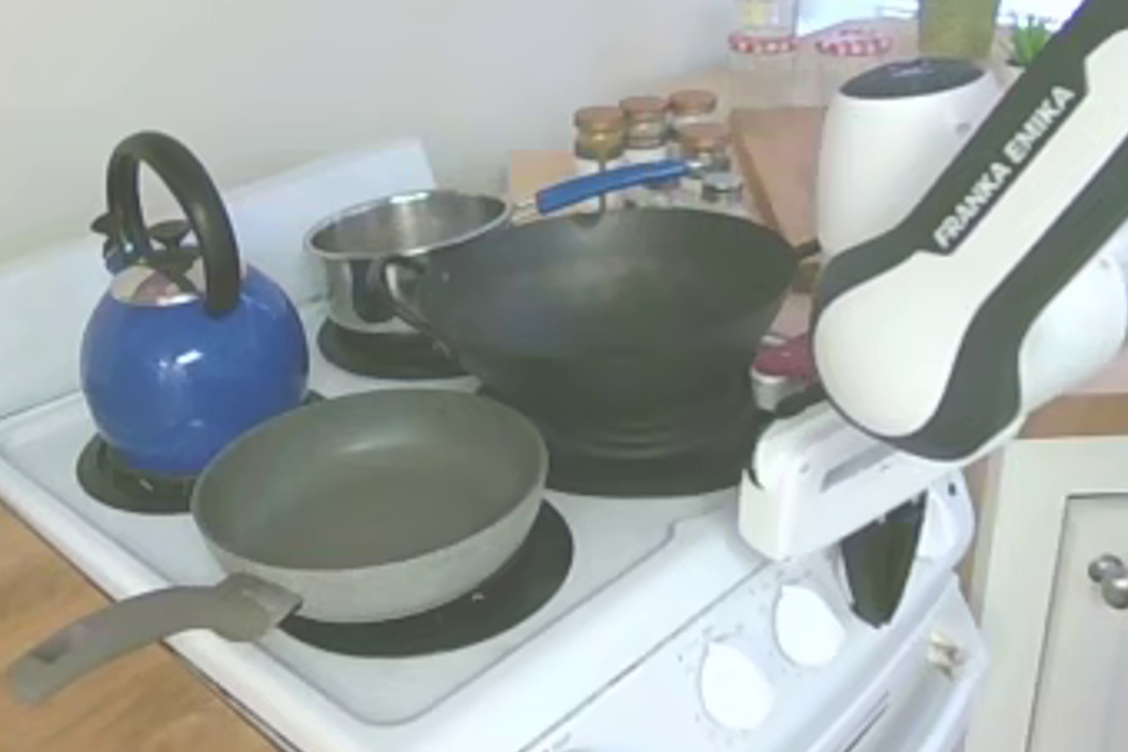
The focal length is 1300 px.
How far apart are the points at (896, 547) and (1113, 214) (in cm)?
35.7
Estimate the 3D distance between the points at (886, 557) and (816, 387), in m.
0.14
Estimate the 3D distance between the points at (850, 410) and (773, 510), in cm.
13.7
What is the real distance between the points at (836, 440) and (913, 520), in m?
0.12
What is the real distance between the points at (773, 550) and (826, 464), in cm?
5.4
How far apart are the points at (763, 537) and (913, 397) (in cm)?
18.9
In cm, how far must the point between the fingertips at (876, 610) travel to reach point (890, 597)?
2.3
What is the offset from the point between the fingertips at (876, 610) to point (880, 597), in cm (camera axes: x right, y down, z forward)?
-0.6, -1.5, -2.5
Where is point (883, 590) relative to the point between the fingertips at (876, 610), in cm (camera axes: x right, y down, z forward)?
-0.5, -1.9, -2.5
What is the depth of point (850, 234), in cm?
64.6
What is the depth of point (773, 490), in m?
0.68
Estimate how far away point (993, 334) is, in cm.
50.3
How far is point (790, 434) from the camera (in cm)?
68.1
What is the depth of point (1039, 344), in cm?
52.1
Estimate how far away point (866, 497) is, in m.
0.71
